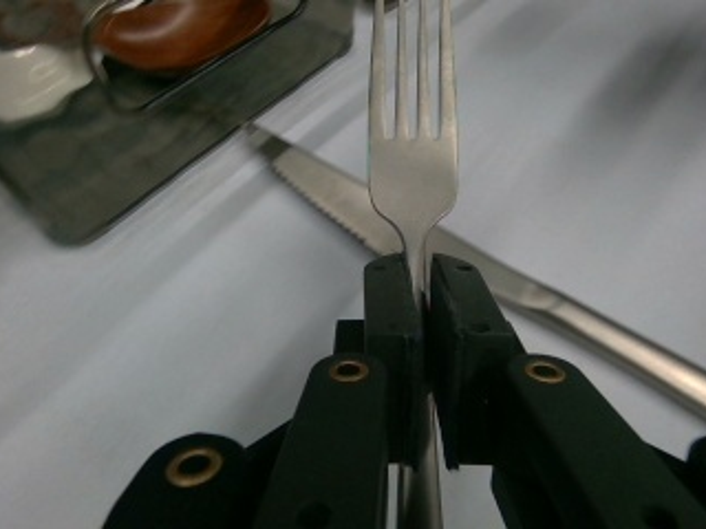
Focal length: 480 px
Prompt: Need to know the nearer one: the spot at pixel (625,230) or the spot at pixel (109,89).
Response: the spot at pixel (109,89)

Prompt: What's the z-distance of the fork seen at (413,179) from the camera? I need it in inches.
Response: about 5 inches

Prompt: The spot at pixel (5,252) further away than the spot at pixel (678,404)?
Response: yes

Prompt: please estimate depth for the spot at pixel (400,424)
I need it in inches.
Response: about 3 inches

Prompt: Judging from the image, how far is the fork seen at (413,179) from the spot at pixel (625,230)? I need it in inches.
Response: about 4 inches

